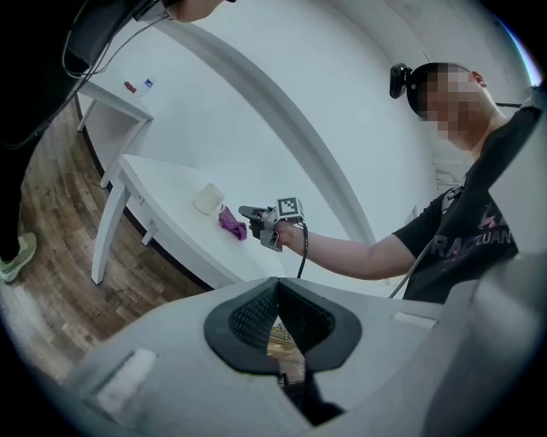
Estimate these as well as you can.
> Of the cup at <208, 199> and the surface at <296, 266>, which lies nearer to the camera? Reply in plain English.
The cup at <208, 199>, I think.
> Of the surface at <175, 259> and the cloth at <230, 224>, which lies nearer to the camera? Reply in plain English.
The cloth at <230, 224>, I think.
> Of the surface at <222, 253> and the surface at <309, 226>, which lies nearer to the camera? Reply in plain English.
The surface at <222, 253>, I think.
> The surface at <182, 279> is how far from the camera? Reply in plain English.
The camera is 33.1 in from the surface at <182, 279>.
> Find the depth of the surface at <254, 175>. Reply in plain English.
Estimated at 32.8 in.
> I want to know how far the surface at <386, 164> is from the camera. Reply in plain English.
I'd say 33.2 in.
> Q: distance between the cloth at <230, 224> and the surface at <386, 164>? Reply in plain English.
Somewhere around 49.6 in.
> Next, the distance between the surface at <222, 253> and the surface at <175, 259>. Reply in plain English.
That's roughly 33.4 in.
